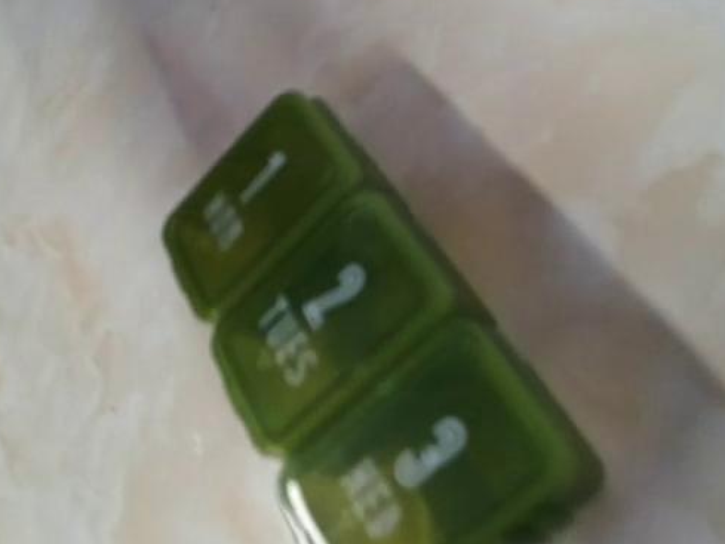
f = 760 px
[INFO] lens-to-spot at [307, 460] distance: 110 millimeters
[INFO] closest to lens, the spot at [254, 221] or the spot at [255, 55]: the spot at [254, 221]
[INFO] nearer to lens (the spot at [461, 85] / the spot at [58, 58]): the spot at [461, 85]
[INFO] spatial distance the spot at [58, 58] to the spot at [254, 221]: 164 millimeters
